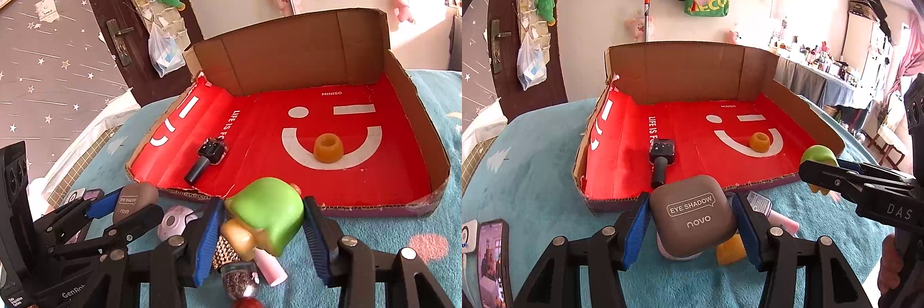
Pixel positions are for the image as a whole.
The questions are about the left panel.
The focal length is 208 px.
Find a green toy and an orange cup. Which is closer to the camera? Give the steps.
Green toy: pixel (271, 212), depth ≈ 9.5 cm
Orange cup: pixel (328, 148), depth ≈ 22.3 cm
Depths: 9.5 < 22.3
Closer to the camera: green toy
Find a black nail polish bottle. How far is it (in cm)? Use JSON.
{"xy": [207, 158], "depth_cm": 27.9}
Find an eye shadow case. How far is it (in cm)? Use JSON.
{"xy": [133, 205], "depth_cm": 15.0}
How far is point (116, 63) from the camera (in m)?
0.742
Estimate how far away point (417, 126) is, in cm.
17.0
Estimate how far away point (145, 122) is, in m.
0.514
